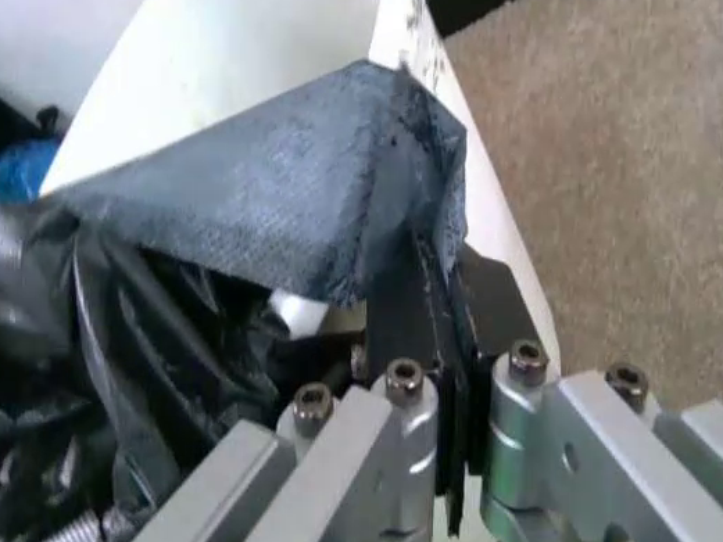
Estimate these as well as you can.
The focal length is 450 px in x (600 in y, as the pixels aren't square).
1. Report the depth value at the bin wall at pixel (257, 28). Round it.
roughly 29 centimeters
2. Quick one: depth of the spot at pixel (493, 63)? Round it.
roughly 47 centimeters
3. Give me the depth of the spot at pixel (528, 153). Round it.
roughly 41 centimeters
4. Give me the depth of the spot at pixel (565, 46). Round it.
roughly 42 centimeters
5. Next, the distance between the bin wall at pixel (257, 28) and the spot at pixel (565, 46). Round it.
roughly 30 centimeters
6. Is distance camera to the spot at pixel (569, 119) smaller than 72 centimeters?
yep
